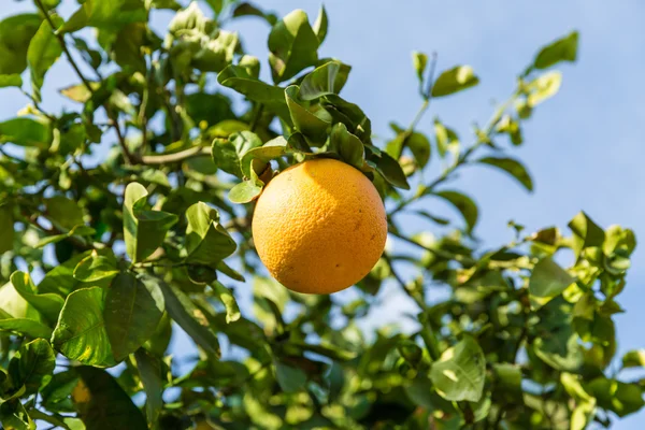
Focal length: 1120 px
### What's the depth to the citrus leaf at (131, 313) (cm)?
About 69 cm.

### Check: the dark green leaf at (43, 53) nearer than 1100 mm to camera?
Yes.

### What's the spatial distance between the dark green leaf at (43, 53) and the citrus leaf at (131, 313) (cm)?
About 22 cm.

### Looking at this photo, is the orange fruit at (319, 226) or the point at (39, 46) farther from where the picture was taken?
The point at (39, 46).

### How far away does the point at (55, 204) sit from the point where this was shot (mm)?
About 868 mm.

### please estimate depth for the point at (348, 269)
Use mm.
About 670 mm.

